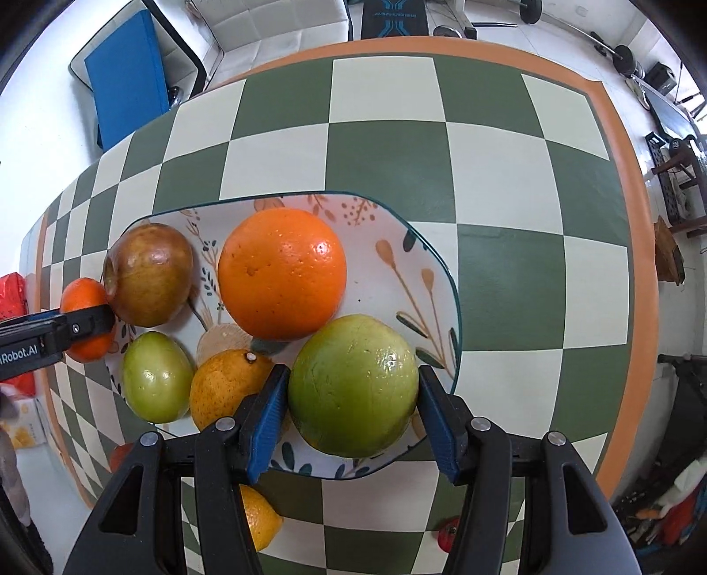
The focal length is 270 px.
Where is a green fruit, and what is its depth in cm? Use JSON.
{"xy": [352, 390], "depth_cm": 8.9}
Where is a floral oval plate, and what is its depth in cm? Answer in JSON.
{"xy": [398, 282], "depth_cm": 13.8}
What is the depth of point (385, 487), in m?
0.154
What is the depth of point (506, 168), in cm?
14.1
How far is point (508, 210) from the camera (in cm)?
14.2
